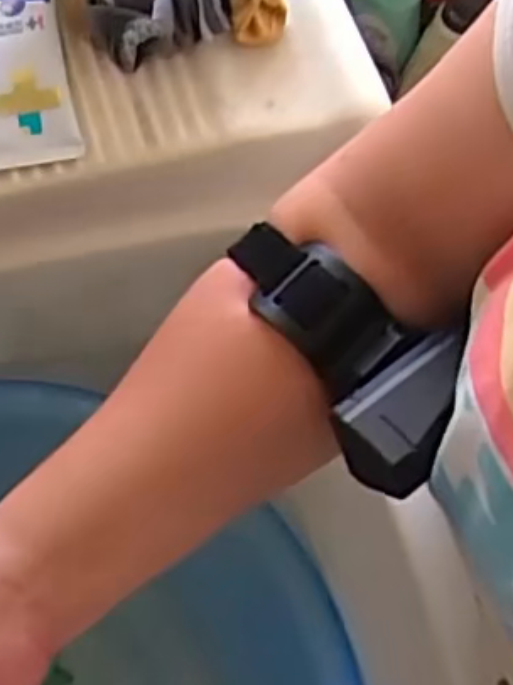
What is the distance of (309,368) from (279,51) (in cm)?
20.7

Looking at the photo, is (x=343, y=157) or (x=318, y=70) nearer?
(x=343, y=157)

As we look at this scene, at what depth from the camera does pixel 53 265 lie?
0.490 meters

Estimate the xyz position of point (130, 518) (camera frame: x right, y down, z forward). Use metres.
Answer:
(-0.047, 0.064, 0.351)

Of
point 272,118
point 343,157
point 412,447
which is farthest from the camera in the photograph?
point 272,118

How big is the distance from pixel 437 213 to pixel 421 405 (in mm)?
65

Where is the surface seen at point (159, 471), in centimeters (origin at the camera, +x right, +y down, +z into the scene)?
(-3.6, 4.6, 34.8)

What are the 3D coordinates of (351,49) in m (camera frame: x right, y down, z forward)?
(0.050, -0.153, 0.484)

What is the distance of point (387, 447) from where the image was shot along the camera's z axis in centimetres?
32.8

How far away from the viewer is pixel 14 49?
1.479ft

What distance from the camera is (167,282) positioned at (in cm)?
55.1

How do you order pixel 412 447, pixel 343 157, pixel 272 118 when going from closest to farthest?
pixel 412 447
pixel 343 157
pixel 272 118

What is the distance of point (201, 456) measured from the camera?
349mm

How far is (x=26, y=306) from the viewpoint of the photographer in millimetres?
516

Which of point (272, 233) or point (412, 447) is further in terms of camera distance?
point (272, 233)

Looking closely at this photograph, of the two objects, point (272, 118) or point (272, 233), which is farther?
point (272, 118)

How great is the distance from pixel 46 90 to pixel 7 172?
0.047 m

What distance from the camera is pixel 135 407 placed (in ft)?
1.163

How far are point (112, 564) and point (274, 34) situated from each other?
279 mm

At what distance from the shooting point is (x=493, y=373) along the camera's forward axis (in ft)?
0.928

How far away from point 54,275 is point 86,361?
4.38 inches

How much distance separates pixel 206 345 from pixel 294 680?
33.6 centimetres

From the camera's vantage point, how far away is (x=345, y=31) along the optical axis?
19.17 inches
